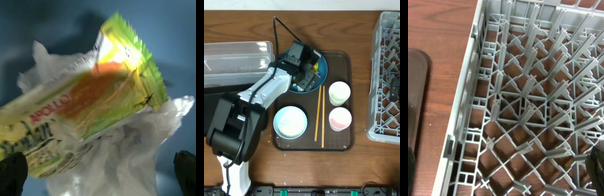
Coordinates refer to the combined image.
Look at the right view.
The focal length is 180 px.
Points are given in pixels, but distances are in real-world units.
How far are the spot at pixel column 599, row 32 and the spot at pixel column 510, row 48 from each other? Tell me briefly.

Somewhere around 20 centimetres.

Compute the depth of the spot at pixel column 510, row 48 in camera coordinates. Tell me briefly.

It's roughly 41 centimetres from the lens.

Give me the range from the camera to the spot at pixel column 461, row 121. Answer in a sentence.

The spot at pixel column 461, row 121 sits about 27 centimetres away.

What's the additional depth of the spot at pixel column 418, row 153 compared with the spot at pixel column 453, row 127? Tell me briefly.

7 centimetres behind.

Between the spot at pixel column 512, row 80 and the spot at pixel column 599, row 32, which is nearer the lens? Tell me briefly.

Pretty sure it's the spot at pixel column 512, row 80.

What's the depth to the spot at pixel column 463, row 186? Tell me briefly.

I'd estimate 28 centimetres.

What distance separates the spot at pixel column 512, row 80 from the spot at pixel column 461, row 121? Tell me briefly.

About 13 centimetres, straight-line.

